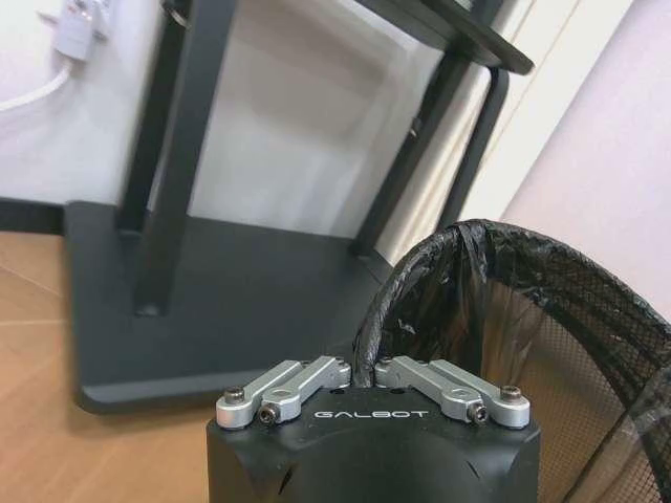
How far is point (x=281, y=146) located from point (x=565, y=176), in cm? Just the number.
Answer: 77.5
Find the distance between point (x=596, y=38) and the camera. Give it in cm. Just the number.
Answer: 99.2
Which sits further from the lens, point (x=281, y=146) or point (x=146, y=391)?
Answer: point (x=281, y=146)
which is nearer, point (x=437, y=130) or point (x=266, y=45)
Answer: point (x=266, y=45)
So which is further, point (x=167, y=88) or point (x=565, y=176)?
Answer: point (x=565, y=176)
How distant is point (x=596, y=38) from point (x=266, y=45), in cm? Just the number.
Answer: 80.5
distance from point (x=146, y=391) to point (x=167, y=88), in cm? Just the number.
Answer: 41.6
